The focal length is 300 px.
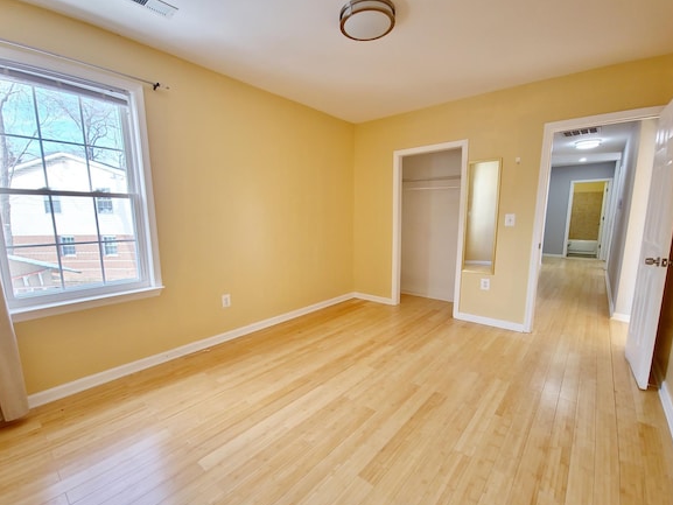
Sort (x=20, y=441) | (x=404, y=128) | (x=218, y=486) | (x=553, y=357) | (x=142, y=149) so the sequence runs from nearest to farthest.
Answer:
(x=218, y=486), (x=20, y=441), (x=142, y=149), (x=553, y=357), (x=404, y=128)

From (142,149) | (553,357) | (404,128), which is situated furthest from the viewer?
(404,128)

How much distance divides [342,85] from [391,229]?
1.91 meters

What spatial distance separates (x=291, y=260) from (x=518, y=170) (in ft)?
8.77

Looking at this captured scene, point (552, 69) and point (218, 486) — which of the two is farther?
point (552, 69)

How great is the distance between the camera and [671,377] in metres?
2.06

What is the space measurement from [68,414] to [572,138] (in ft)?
22.5

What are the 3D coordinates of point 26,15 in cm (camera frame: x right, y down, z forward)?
(-191, -145, 181)

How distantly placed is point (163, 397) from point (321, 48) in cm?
288

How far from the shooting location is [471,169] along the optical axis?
3.52 m

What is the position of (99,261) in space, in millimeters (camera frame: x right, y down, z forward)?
(-1803, 73, 2206)

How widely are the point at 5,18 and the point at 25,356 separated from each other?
2078 mm

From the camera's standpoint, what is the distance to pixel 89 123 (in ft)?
6.94

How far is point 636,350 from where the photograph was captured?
248 cm

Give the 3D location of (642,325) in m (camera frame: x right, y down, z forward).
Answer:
(2.36, 0.57, 2.38)

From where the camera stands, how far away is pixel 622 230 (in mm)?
4271

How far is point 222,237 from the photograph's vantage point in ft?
9.51

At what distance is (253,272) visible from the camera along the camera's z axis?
10.6 ft

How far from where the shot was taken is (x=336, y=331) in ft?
10.8

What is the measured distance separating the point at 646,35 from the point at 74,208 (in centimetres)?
427

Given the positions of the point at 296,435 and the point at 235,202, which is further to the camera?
the point at 235,202

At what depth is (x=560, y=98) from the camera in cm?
295

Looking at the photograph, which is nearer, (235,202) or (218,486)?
(218,486)
